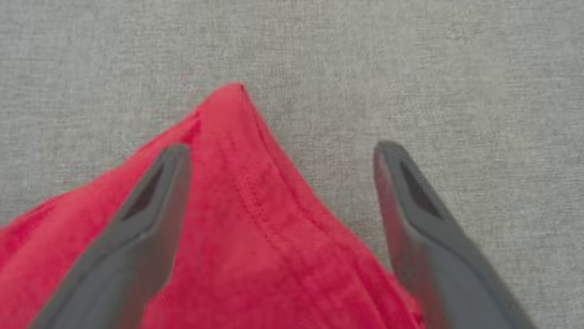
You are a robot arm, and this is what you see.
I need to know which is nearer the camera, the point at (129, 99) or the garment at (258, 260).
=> The garment at (258, 260), I think.
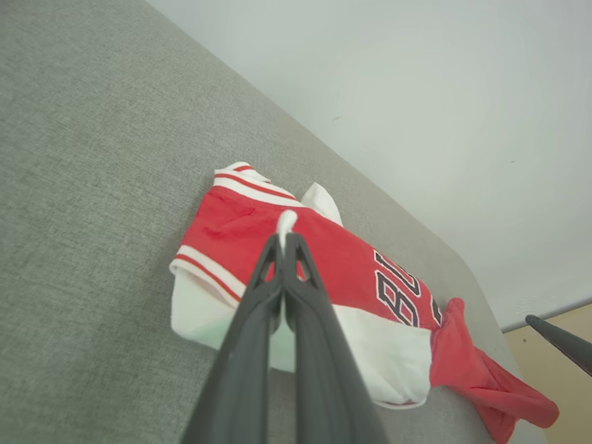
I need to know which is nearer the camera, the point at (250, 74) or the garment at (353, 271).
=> The garment at (353, 271), I think.
